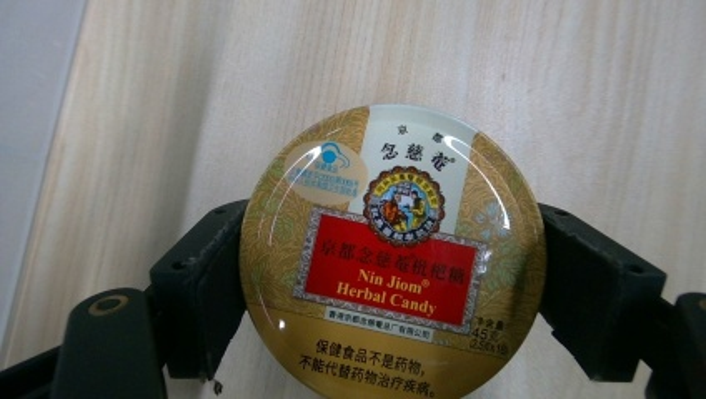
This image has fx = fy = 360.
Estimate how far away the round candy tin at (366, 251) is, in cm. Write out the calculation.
Actual span ≈ 6.7 cm
Edges: (240, 251), (543, 251)
Span in the image = 543 - 240 = 303 px
Distance from the camera = focal length * actual span / span in the image = 360 * 6.7 / 303 = 8.0 cm
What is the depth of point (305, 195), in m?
0.079
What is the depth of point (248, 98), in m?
0.117
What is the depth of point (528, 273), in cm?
7.8
